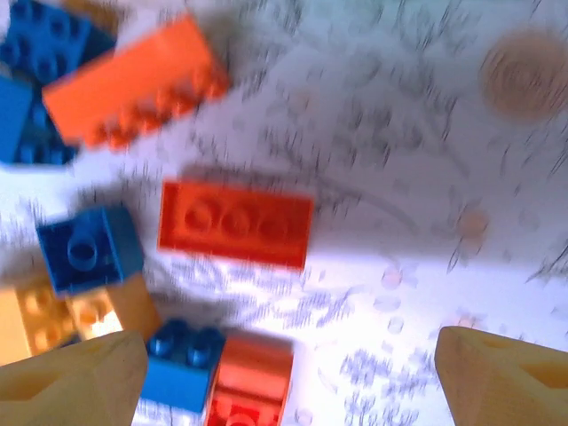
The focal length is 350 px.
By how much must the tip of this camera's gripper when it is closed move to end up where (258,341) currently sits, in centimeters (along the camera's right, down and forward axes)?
(-1.4, 2.6, 7.1)

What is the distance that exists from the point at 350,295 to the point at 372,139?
71 millimetres

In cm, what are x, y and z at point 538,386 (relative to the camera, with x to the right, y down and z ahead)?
(4.5, 3.1, 6.1)

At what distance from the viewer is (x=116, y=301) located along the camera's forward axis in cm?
14.1

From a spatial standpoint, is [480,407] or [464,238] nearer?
[480,407]

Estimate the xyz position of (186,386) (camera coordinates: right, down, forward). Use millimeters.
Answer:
(-40, 69, 137)

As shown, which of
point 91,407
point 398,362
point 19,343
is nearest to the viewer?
point 91,407

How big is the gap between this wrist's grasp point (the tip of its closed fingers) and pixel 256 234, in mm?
61

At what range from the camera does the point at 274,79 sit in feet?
0.495

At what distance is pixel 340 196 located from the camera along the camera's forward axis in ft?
0.508

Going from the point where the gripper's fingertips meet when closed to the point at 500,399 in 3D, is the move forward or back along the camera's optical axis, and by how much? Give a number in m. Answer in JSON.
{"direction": "back", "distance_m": 0.026}

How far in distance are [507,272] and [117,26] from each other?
20.6 centimetres

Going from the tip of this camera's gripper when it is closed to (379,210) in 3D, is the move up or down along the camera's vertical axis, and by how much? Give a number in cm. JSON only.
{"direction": "up", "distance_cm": 3.6}

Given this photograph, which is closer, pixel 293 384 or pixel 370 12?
pixel 370 12

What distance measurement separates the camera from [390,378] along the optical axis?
163mm

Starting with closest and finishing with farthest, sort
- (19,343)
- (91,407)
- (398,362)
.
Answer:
1. (91,407)
2. (19,343)
3. (398,362)

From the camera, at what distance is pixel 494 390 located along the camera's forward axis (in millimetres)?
69

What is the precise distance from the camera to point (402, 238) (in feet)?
0.509

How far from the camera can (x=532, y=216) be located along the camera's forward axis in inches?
5.93

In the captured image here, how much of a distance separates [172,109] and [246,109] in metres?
0.032

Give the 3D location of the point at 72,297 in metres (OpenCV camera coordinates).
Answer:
(-0.089, 0.035, 0.142)

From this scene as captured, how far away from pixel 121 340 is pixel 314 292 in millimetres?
94

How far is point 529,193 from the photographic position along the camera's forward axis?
0.491 feet

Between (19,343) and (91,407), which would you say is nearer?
(91,407)

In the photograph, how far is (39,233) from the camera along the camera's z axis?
0.467ft

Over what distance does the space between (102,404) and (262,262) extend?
0.082m

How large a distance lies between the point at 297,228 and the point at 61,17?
125 millimetres
